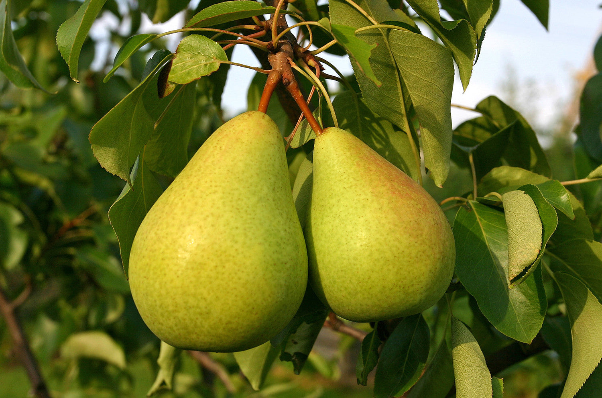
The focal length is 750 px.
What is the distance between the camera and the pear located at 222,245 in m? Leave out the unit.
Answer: 0.296
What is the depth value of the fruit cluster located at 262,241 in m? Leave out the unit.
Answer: 0.302
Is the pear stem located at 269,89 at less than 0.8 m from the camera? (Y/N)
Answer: Y
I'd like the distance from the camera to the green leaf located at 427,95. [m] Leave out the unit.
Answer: 0.356
